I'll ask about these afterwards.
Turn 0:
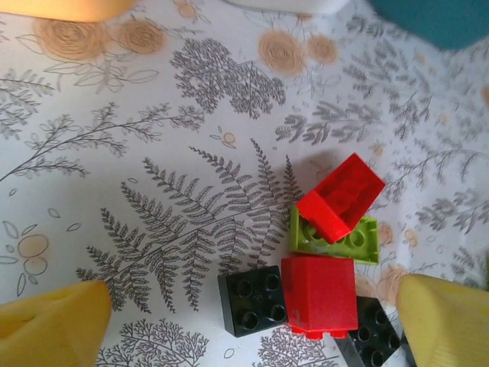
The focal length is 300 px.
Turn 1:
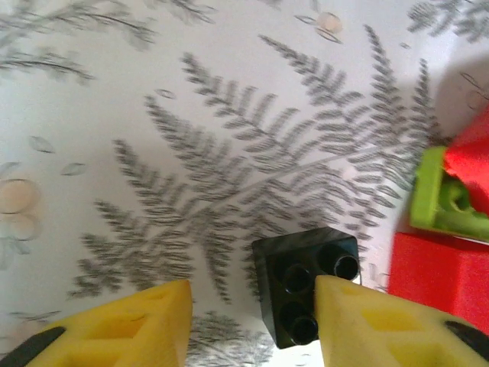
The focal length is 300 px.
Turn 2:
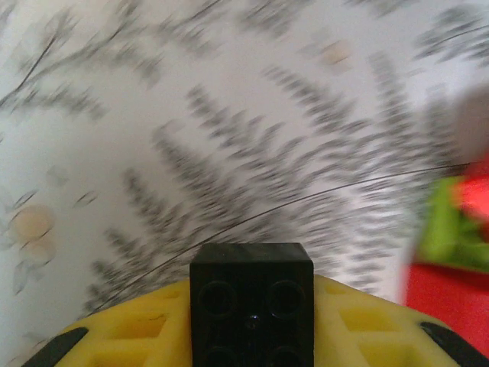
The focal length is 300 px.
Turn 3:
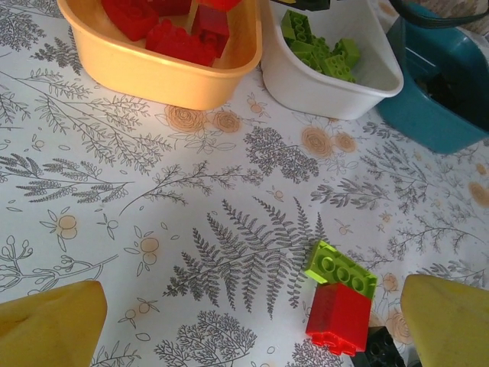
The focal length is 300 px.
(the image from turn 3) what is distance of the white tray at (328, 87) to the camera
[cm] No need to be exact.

roughly 30 cm

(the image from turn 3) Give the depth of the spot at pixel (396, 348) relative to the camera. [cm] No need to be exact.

roughly 23 cm

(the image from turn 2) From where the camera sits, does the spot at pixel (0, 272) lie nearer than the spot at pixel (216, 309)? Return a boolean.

false

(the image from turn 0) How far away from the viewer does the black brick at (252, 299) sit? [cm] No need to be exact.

roughly 16 cm

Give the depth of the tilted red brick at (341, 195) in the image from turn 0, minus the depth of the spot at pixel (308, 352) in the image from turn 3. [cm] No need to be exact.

-5 cm

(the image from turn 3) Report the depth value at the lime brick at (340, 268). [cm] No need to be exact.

roughly 26 cm

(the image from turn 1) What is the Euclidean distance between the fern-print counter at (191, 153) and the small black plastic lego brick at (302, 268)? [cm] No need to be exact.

roughly 5 cm

